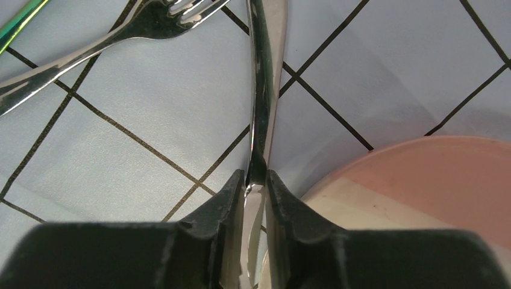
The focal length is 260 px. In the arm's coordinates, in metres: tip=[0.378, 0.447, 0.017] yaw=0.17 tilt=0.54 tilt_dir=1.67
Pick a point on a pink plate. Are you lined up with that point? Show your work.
Pink plate: pixel (434, 186)
Where the gripper would land: (254, 170)
Error right in the image ≈ 0.110 m
Error up in the image ≈ -0.012 m
Image right, in the arm's axes = (cos(yaw), sin(yaw)) = (cos(0.17), sin(0.17)) = (0.986, 0.169)
Image up, in the arm's axes = (-sin(yaw), cos(yaw)) = (-0.169, 0.986)
Move = error right × image right + error up × image up = 0.110 × (0.986, 0.169) + (-0.012) × (-0.169, 0.986) = (0.110, 0.007) m
Goal = tip + move = (0.378, 0.447) + (0.110, 0.007) = (0.488, 0.454) m
Distance to move = √(0.110² + 0.007²) = 0.110 m
Lined up (within 0.02 m)? 0.110 ≥ 0.02, so no
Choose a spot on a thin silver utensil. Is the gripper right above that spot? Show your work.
Thin silver utensil: pixel (265, 72)
Where the gripper would land: (254, 170)
Error right in the image ≈ 0.006 m
Error up in the image ≈ 0.056 m
Image right, in the arm's axes = (cos(yaw), sin(yaw)) = (cos(0.17), sin(0.17)) = (0.986, 0.169)
Image up, in the arm's axes = (-sin(yaw), cos(yaw)) = (-0.169, 0.986)
Move = error right × image right + error up × image up = 0.006 × (0.986, 0.169) + 0.056 × (-0.169, 0.986) = (-0.004, 0.056) m
Goal = tip + move = (0.378, 0.447) + (-0.004, 0.056) = (0.374, 0.503) m
Distance to move = √((-0.004)² + 0.056²) = 0.056 m
Lined up (within 0.02 m)? 0.056 ≥ 0.02, so no
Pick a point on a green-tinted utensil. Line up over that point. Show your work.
Green-tinted utensil: pixel (18, 21)
Where the gripper would land: (254, 170)
Error right in the image ≈ -0.109 m
Error up in the image ≈ 0.080 m
Image right, in the arm's axes = (cos(yaw), sin(yaw)) = (cos(0.17), sin(0.17)) = (0.986, 0.169)
Image up, in the arm's axes = (-sin(yaw), cos(yaw)) = (-0.169, 0.986)
Move = error right × image right + error up × image up = -0.109 × (0.986, 0.169) + 0.080 × (-0.169, 0.986) = (-0.121, 0.060) m
Goal = tip + move = (0.378, 0.447) + (-0.121, 0.060) = (0.257, 0.507) m
Distance to move = √((-0.121)² + 0.060²) = 0.135 m
Lined up already (within 0.02 m)? 0.135 ≥ 0.02, so no
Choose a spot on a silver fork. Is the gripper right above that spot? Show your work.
Silver fork: pixel (120, 36)
Where the gripper would land: (254, 170)
Error right in the image ≈ -0.064 m
Error up in the image ≈ 0.073 m
Image right, in the arm's axes = (cos(yaw), sin(yaw)) = (cos(0.17), sin(0.17)) = (0.986, 0.169)
Image up, in the arm's axes = (-sin(yaw), cos(yaw)) = (-0.169, 0.986)
Move = error right × image right + error up × image up = -0.064 × (0.986, 0.169) + 0.073 × (-0.169, 0.986) = (-0.075, 0.061) m
Goal = tip + move = (0.378, 0.447) + (-0.075, 0.061) = (0.303, 0.508) m
Distance to move = √((-0.075)² + 0.061²) = 0.097 m
Lined up (within 0.02 m)? 0.097 ≥ 0.02, so no
